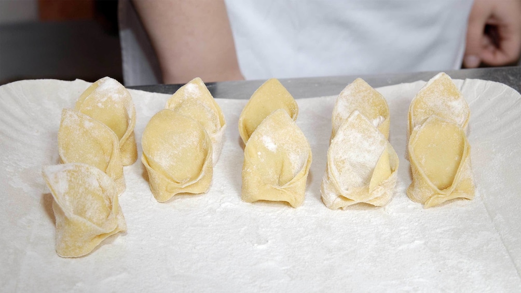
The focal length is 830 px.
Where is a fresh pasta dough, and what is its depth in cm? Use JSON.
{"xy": [276, 162], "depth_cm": 47.7}
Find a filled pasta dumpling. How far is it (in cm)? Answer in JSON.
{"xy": [359, 165], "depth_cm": 47.3}
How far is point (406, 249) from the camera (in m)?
0.45
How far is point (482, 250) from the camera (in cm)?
44.5
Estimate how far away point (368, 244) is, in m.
0.45
